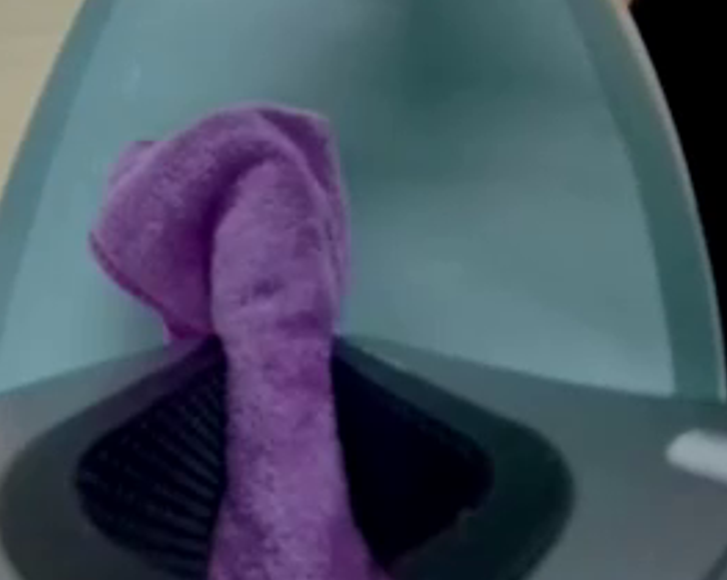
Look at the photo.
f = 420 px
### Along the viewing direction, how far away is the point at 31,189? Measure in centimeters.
13.4

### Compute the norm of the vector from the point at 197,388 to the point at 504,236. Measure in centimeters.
10.6

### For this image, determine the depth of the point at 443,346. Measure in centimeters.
13.9

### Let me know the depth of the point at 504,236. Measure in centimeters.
14.5

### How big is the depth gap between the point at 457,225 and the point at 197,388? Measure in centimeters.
4.9

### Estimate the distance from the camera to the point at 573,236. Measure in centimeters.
14.6

